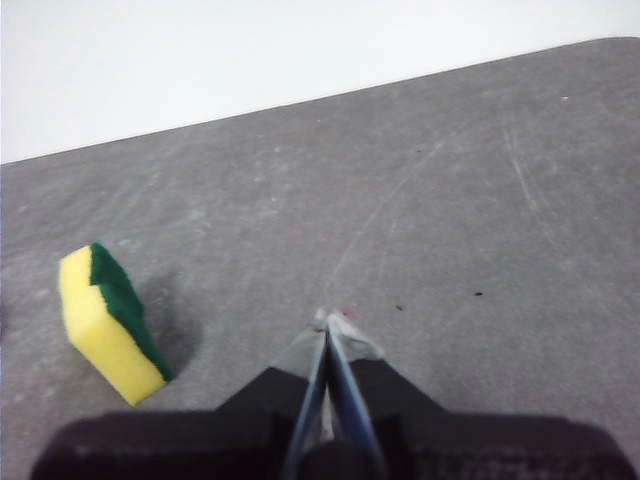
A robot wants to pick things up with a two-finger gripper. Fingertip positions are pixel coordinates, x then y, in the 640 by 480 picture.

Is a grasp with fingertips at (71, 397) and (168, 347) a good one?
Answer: No

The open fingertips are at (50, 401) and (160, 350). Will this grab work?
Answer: No

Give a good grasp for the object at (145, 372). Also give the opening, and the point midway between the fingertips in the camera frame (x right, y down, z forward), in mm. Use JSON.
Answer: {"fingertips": [[64, 338], [147, 297]], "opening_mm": 56, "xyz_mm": [-149, 53, 306]}

